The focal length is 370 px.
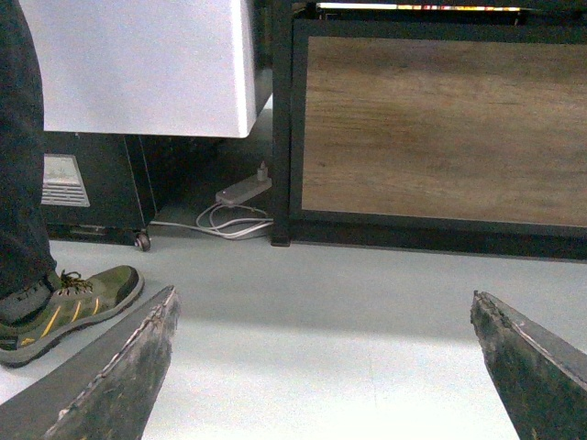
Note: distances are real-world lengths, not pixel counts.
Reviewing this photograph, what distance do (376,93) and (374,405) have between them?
1.878ft

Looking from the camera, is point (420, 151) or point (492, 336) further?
point (420, 151)

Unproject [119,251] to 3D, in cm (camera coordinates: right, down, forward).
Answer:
(-44.1, 7.2, 92.7)

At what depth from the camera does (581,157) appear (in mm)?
754

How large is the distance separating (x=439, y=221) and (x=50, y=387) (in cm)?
89.4

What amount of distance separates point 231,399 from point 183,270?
13.84 inches

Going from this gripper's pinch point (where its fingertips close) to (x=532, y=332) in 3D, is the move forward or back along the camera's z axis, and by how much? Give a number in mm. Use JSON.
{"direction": "back", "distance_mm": 22}

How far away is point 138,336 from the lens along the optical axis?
77 mm

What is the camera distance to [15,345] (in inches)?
25.28

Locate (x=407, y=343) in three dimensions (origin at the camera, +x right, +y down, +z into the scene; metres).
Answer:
(0.223, 0.233, 0.708)

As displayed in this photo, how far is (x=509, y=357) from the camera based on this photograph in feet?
0.28

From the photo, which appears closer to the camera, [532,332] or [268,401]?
[532,332]

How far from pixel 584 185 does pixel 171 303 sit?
0.97 metres

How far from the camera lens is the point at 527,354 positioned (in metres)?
0.08

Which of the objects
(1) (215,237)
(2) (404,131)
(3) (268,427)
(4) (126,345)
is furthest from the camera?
(1) (215,237)

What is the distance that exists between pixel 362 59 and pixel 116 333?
28.22 inches

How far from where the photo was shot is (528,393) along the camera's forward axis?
0.259ft

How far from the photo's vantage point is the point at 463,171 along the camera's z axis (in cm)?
79.3

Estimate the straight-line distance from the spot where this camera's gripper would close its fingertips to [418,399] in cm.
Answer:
61.7

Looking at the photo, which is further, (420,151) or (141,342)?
(420,151)

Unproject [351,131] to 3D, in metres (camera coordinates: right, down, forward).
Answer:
(0.124, -0.192, 0.766)

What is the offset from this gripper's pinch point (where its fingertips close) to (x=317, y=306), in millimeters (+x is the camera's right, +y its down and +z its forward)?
(45, 157, 680)

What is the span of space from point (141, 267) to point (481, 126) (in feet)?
2.69

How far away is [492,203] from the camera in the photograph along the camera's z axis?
32.69 inches

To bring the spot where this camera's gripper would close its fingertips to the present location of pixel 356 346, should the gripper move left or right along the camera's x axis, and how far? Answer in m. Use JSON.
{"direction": "right", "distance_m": 0.114}

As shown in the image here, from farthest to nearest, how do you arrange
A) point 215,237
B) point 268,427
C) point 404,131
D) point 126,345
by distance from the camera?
point 215,237
point 404,131
point 268,427
point 126,345

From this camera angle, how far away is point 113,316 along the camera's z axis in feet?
2.48
